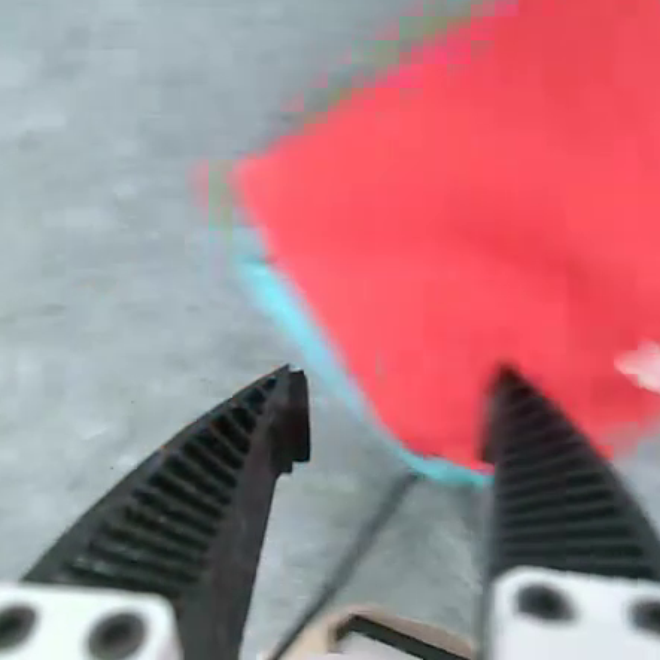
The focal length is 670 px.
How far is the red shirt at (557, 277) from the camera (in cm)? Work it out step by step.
True size ≈ 17.9 cm
Edges: (412, 50), (652, 426)
Apparent size = sqrt((652 - 412)^2 + (426 - 50)^2) = 446 px
Distance = focal length * true size / apparent size = 670 * 17.9 / 446 = 26.9 cm
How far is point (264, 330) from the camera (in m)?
0.286
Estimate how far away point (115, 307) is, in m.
0.289
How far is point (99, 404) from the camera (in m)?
0.292
